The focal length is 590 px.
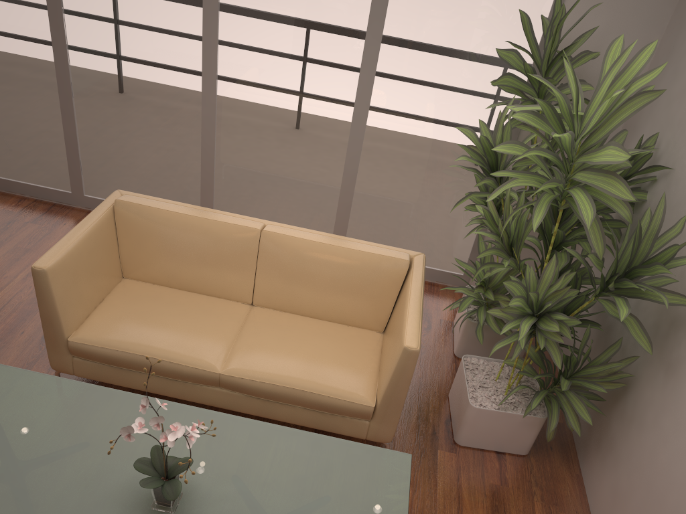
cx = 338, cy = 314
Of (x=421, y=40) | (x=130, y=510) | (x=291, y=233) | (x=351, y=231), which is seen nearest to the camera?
(x=130, y=510)

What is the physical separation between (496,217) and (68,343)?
6.94 ft

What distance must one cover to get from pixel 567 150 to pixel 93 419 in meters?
2.10

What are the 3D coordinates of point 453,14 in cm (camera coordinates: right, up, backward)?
(67, 176, -346)

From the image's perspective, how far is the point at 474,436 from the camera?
3.18m

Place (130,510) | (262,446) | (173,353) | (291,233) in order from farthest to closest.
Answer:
(291,233) → (173,353) → (262,446) → (130,510)

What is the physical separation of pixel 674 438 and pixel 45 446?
8.07 feet

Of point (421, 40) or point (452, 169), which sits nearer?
point (421, 40)

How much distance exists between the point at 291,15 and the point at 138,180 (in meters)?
1.67

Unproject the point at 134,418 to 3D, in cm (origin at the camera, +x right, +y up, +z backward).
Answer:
(-81, -41, -233)

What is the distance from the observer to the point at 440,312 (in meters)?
4.23

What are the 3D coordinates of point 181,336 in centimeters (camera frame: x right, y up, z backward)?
(-79, -11, -297)

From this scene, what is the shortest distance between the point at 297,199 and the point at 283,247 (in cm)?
127

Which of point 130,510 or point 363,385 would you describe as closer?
point 130,510

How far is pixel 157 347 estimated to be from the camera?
2875 mm

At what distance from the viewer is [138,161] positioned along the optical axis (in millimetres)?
4313

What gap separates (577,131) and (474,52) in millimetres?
1612

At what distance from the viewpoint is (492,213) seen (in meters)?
2.66

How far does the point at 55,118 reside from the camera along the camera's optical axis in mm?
4214

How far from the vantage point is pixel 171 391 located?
9.72ft

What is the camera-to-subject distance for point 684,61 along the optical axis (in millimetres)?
3039

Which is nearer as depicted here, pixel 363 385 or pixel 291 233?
pixel 363 385

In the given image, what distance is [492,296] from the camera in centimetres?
328
